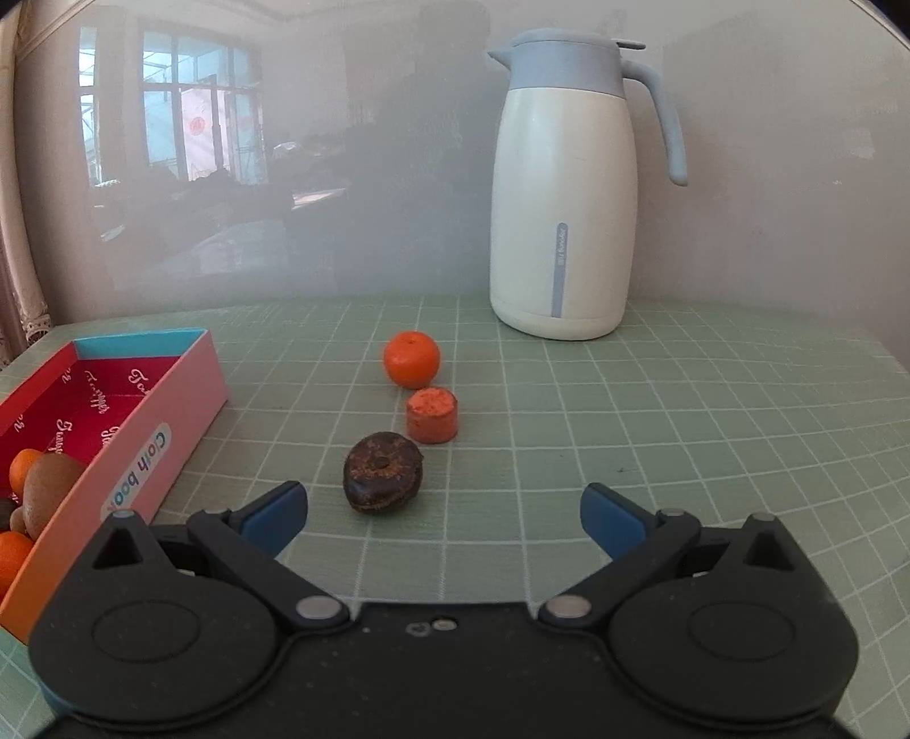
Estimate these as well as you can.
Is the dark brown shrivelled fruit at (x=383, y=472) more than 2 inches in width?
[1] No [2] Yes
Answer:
1
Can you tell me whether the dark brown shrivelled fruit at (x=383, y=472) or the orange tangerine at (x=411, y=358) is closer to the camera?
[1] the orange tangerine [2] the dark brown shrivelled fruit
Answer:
2
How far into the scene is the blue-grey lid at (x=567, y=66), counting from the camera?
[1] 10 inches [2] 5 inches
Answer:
1
